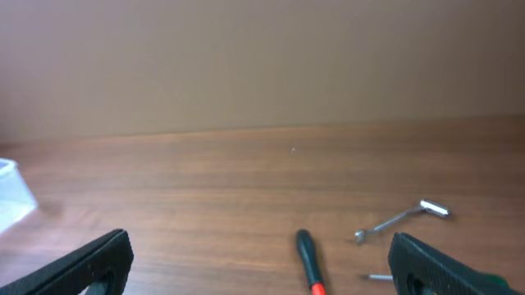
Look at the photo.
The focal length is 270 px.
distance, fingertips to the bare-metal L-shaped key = 35.1 cm
